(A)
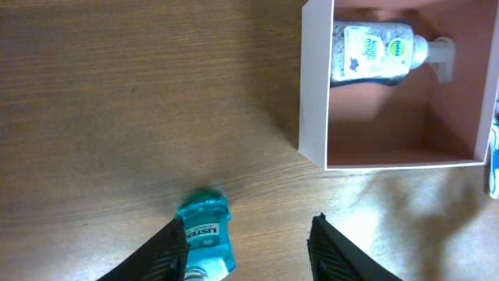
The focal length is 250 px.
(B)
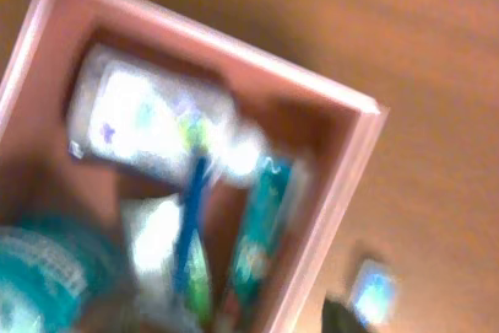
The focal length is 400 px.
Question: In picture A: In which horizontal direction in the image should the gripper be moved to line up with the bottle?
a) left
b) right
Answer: b

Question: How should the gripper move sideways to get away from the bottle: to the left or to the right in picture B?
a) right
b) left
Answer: a

